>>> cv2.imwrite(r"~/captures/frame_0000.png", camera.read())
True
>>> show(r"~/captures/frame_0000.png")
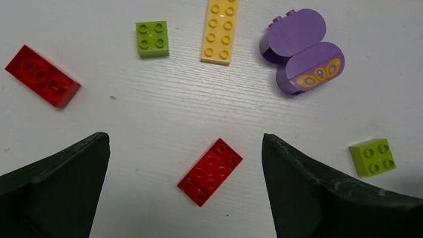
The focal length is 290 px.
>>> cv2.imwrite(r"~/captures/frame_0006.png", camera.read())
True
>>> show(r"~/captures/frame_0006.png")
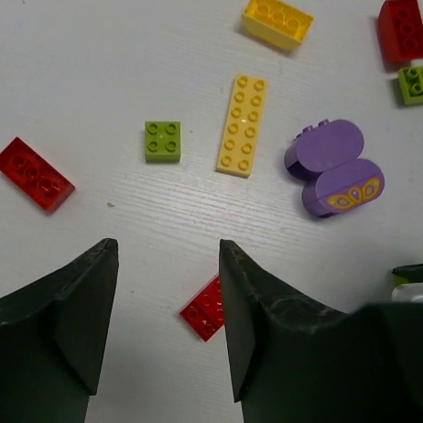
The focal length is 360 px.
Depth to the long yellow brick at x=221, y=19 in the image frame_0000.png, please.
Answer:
It's about 31.4 centimetres away.
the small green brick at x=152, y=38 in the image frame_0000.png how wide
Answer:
That'd be about 3.1 centimetres.
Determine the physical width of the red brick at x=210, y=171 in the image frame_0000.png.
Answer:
About 3.2 centimetres across.
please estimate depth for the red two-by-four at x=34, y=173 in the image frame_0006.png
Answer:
The depth is 31.2 centimetres.
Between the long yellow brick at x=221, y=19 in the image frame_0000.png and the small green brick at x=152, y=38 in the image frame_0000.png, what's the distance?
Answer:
The distance is about 7.7 centimetres.
